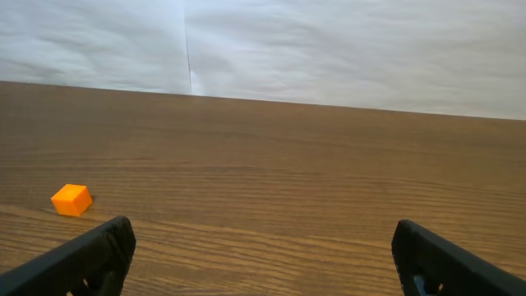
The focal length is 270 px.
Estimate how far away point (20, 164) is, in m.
0.401
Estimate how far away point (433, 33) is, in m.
0.522
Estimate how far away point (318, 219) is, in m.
0.333
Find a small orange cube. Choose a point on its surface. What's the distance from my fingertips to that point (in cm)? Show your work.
Where the fingertips would meet: pixel (262, 233), depth ~ 9.9 cm
Small orange cube: pixel (71, 201), depth ~ 31.0 cm
Ahead = object depth - fingertip depth = 31.0 - 9.9 = 21.1 cm
Right of the fingertips ~ -22.1 cm
Down from the fingertips ~ 2.8 cm
Total distance = sqrt(ahead**2 + right**2 + down**2) = sqrt(21.1**2 + (-22.1)**2 + 2.8**2) = 30.7 cm
